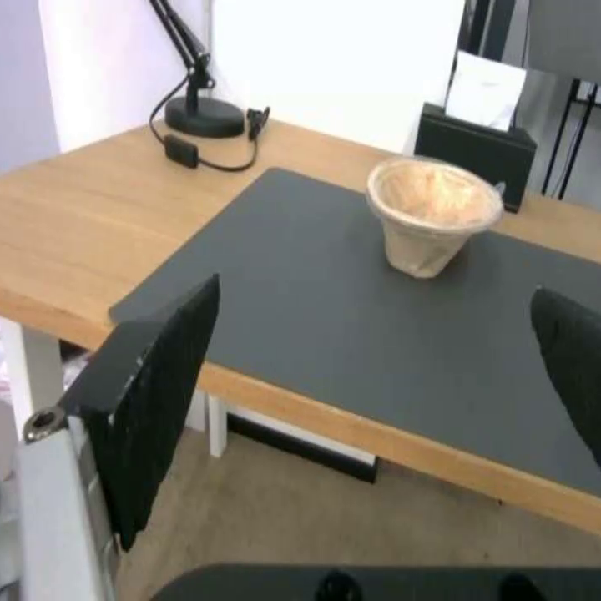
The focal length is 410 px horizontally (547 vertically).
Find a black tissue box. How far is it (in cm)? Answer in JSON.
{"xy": [494, 155], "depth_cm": 68.8}
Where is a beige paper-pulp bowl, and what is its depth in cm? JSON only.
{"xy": [433, 205], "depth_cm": 54.8}
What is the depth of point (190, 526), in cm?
111.0
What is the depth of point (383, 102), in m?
0.857
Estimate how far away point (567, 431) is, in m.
0.324
